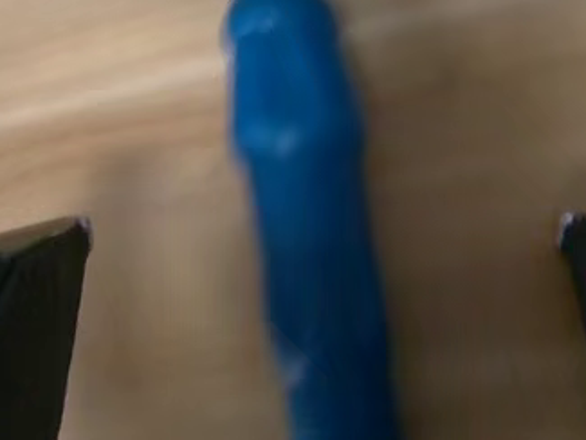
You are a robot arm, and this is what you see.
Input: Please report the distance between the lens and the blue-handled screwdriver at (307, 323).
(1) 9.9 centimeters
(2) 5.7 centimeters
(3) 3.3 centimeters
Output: (1)
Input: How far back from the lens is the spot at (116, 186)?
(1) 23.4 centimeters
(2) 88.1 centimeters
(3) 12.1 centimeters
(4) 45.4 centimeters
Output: (3)
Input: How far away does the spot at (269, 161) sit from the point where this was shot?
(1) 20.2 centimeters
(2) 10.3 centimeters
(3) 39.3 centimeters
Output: (2)
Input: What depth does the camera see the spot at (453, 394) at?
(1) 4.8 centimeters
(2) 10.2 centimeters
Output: (2)
